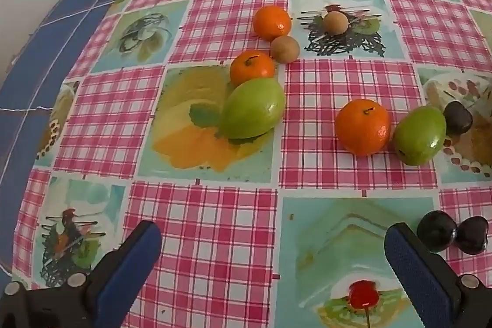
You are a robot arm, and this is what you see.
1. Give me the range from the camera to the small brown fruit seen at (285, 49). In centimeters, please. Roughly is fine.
Around 23 cm.
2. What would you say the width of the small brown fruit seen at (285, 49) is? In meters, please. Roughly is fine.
Around 0.03 m.
